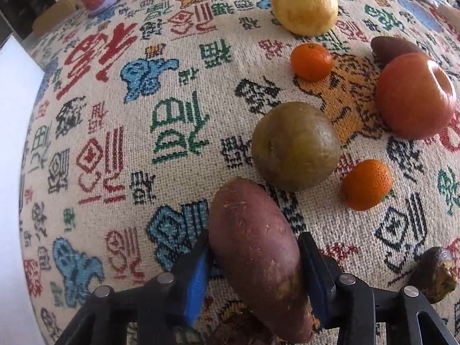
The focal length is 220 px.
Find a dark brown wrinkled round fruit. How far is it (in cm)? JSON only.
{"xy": [296, 151], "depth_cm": 10.0}
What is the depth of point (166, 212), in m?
0.13
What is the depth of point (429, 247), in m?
0.12
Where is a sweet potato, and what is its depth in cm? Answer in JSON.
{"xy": [253, 240], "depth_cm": 9.0}
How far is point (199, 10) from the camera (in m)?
0.20
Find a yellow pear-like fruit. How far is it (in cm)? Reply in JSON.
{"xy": [304, 4], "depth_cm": 13.9}
